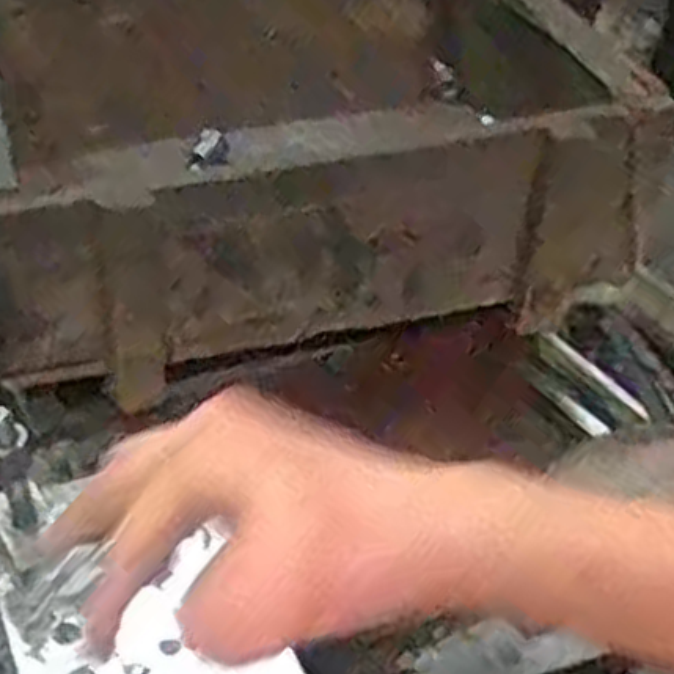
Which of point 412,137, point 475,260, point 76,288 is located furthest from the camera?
point 412,137

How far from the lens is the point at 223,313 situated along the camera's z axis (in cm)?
64.5

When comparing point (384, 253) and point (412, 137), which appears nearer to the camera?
point (384, 253)

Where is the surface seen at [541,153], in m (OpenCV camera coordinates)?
(0.114, -0.103, 0.650)

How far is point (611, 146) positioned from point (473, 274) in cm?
10.7

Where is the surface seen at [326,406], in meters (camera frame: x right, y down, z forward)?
(-0.007, 0.043, 0.713)

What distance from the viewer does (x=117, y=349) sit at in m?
0.636

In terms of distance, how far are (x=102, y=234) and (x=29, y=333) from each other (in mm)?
77

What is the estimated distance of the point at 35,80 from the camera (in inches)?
33.35

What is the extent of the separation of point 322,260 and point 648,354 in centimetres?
38.2

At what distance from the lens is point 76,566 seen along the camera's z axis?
0.351 meters

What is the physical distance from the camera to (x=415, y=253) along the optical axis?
26.75 inches

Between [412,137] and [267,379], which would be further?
[412,137]

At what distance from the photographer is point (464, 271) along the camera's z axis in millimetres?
693

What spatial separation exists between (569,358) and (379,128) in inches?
9.06

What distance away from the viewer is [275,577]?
0.324 metres

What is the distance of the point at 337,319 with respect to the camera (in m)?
0.684

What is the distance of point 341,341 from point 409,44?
11.03 inches

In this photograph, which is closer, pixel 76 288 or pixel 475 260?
pixel 76 288

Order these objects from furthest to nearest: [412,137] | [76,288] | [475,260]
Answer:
[412,137] > [475,260] > [76,288]

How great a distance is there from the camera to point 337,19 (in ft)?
2.818

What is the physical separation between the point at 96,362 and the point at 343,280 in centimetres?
15.1

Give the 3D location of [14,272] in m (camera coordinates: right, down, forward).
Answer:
(-0.174, -0.035, 0.611)
